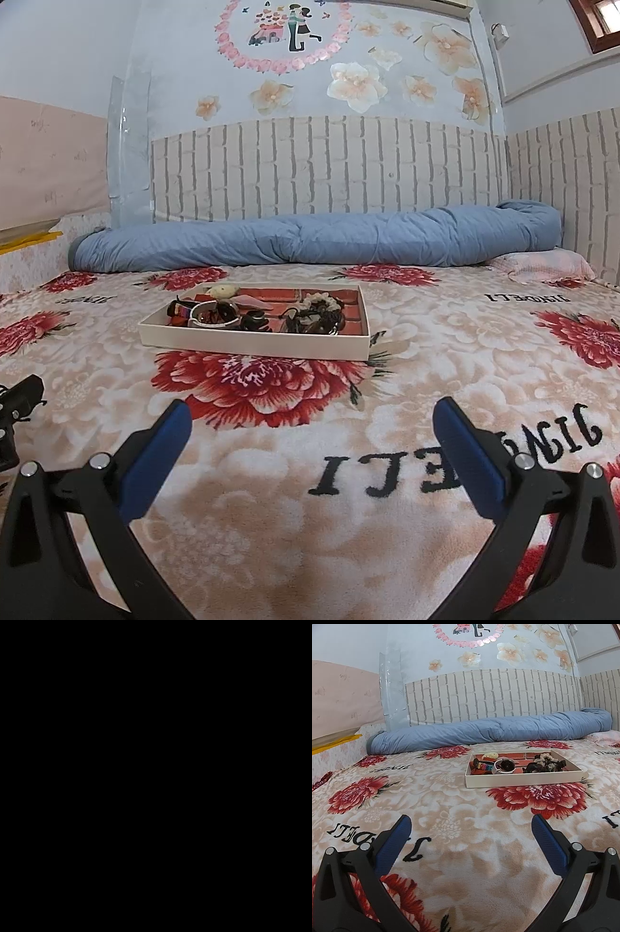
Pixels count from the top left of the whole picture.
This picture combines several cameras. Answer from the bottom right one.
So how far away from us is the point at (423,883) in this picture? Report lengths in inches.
The camera is 5.5 inches from the point at (423,883).
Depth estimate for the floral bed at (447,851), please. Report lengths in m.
Depth: 0.192 metres.
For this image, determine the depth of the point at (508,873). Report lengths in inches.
It's 5.8 inches away.
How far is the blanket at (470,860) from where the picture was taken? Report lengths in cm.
17.5 centimetres or so.
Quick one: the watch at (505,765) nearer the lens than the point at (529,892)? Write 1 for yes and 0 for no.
0
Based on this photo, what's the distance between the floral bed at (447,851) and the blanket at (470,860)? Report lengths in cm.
~3.8 centimetres
